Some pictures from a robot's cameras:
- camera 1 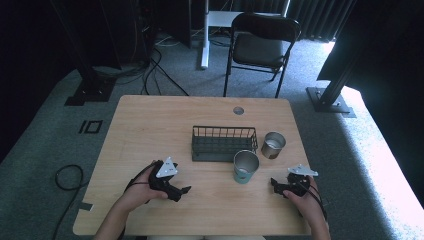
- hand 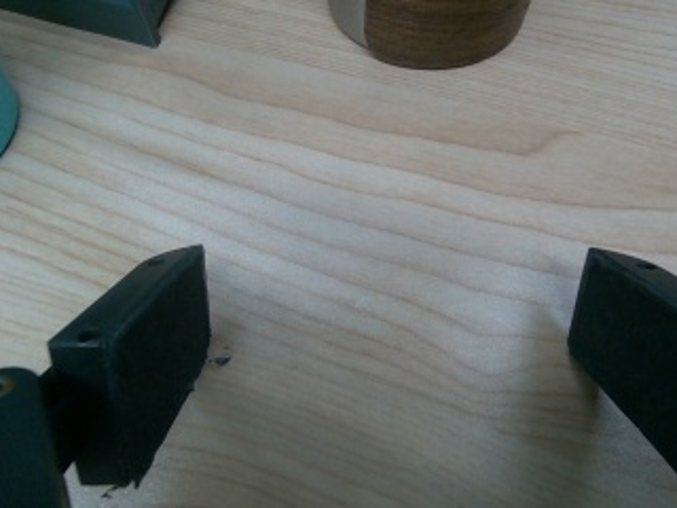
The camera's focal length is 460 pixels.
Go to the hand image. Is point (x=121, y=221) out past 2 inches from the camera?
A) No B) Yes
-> B
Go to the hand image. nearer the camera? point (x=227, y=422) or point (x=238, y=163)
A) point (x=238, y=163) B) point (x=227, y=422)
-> B
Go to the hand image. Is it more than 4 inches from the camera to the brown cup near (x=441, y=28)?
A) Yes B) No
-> A
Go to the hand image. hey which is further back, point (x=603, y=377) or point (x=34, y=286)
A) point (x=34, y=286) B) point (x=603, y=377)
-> A
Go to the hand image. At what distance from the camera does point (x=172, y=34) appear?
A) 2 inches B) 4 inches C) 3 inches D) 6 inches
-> D
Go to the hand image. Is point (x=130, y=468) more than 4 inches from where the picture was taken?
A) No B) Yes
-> A
